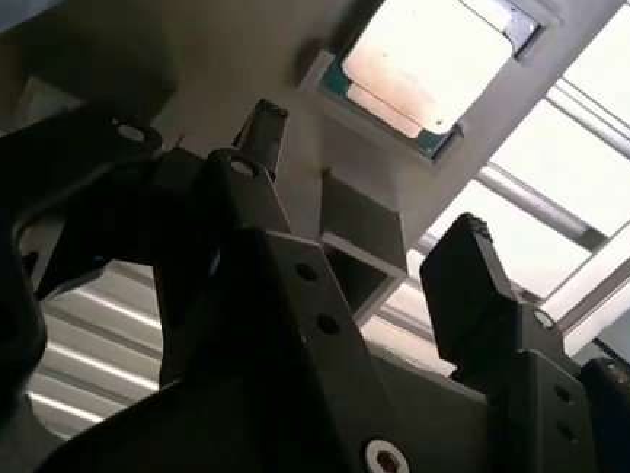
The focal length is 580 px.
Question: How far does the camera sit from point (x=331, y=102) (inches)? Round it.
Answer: ~7 inches

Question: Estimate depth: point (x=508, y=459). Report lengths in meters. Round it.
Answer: ~0.08 meters

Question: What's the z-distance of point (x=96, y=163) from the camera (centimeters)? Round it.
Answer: ~9 centimeters

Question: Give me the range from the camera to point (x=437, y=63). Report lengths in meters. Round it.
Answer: ~0.17 meters

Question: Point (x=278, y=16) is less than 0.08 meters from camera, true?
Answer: No

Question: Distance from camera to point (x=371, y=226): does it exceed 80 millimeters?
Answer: Yes

